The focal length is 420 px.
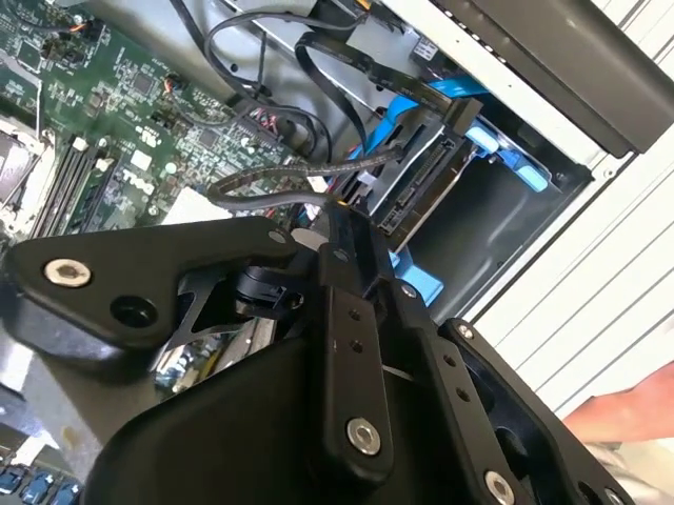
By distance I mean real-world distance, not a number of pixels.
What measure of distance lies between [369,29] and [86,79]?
220 millimetres

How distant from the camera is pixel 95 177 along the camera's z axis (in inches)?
12.43

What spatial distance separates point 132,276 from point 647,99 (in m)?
0.203

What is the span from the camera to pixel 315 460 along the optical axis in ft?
0.207

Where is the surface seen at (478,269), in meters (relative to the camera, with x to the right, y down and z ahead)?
(0.080, 0.011, 0.233)

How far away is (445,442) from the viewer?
7.5 centimetres

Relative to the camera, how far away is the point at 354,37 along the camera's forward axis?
223 mm

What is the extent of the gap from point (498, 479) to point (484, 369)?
0.135 ft

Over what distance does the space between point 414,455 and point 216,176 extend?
297 millimetres

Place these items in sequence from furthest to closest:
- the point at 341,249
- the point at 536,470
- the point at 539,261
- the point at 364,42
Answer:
the point at 539,261, the point at 364,42, the point at 341,249, the point at 536,470

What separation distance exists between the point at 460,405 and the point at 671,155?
0.376 metres

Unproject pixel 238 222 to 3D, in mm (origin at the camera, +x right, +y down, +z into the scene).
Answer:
(-25, -7, 109)

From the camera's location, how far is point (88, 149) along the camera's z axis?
31.0 centimetres

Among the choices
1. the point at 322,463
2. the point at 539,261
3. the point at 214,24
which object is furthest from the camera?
the point at 539,261

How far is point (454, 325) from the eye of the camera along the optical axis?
11.8 centimetres

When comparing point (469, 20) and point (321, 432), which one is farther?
point (469, 20)

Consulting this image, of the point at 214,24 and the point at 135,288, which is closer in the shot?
the point at 135,288

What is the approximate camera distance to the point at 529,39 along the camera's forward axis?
16.0 centimetres

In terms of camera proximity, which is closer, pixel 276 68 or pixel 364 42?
pixel 364 42

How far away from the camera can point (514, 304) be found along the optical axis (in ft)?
1.308

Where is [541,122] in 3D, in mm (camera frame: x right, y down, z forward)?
(87, -54, 174)

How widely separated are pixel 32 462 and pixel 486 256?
364 millimetres

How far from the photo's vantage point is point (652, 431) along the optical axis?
1.838 feet
